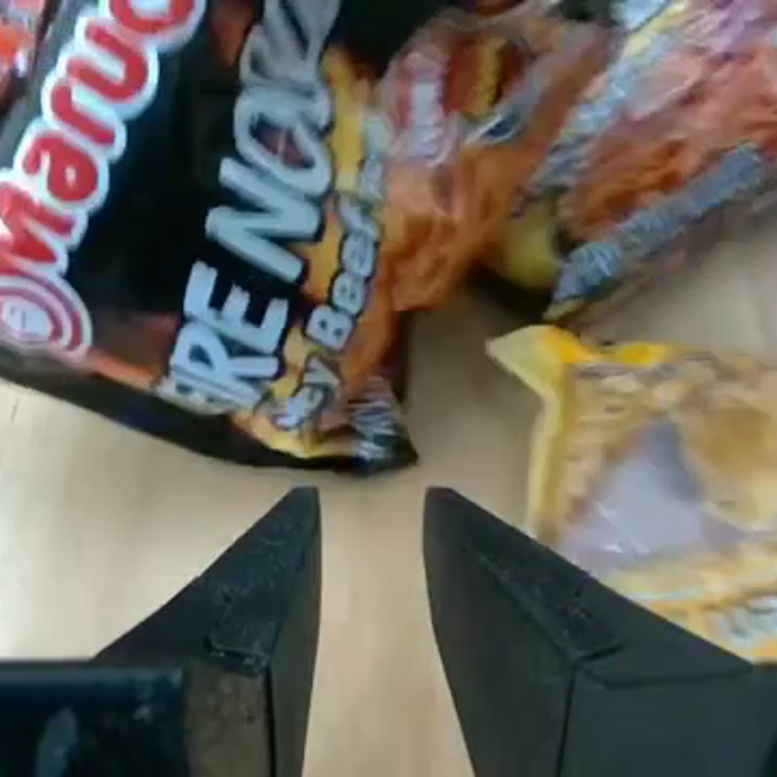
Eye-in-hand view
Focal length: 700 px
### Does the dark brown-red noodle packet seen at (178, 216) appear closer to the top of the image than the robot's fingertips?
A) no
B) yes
B

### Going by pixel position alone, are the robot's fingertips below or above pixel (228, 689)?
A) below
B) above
B

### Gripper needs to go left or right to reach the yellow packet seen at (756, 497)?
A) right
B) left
A

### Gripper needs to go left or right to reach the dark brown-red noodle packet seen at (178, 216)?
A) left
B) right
A

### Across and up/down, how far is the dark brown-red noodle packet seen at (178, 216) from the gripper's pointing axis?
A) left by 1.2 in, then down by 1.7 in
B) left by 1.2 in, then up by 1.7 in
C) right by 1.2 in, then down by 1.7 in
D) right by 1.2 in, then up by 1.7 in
B

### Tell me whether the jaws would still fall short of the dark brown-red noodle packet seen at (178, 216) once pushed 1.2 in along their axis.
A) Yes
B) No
B

